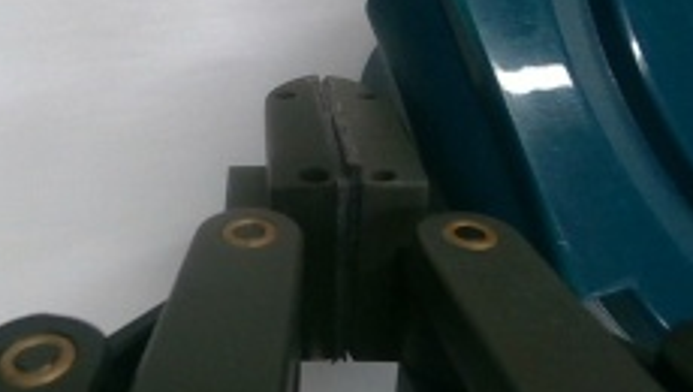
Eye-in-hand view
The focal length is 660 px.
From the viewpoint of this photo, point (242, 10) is 0.170 metres away.
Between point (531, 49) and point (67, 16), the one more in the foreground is point (531, 49).
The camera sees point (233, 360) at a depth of 0.059 metres.
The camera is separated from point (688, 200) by 0.098 metres.
